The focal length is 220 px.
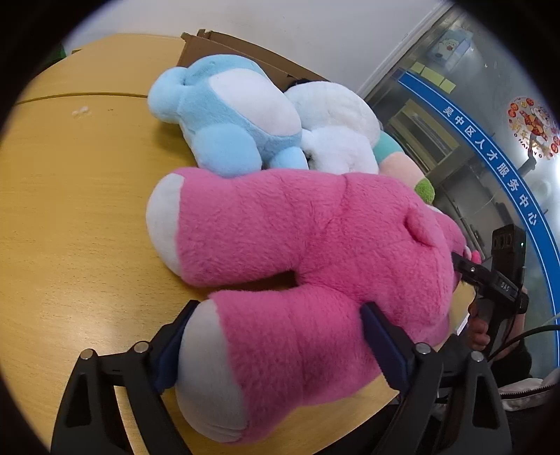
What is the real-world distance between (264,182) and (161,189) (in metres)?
0.057

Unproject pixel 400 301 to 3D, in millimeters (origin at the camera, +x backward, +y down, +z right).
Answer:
(-104, 33, 67)

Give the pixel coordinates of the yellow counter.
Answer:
[77, 196]

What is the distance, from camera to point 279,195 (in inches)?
4.53

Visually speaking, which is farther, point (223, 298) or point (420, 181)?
point (420, 181)

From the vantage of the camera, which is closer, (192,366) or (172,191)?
(192,366)

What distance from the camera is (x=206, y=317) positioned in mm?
83

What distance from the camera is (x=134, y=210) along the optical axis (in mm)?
130

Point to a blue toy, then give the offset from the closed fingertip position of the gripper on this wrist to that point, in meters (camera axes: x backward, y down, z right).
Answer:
[228,116], offset (-0.003, -0.126, -0.038)

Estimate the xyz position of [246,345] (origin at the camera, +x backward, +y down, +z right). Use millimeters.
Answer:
(-77, 40, -13)

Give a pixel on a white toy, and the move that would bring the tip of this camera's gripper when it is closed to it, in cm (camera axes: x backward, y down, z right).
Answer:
(336,126), offset (-10.2, -17.8, 6.9)

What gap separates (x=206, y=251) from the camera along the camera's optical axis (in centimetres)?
10.3

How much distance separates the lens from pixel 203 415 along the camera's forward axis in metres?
0.066

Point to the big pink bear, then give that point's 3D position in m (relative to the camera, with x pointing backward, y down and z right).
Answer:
(315, 266), at (-0.121, 0.013, 0.020)

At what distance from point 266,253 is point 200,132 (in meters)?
0.101

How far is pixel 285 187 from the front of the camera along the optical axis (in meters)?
0.117

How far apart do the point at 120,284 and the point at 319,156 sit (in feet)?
0.731

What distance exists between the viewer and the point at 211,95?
0.419 ft

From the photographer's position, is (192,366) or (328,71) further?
(328,71)

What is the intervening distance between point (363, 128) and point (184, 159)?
0.220 meters

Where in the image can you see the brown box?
(224, 46)

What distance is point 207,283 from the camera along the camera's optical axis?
114 mm
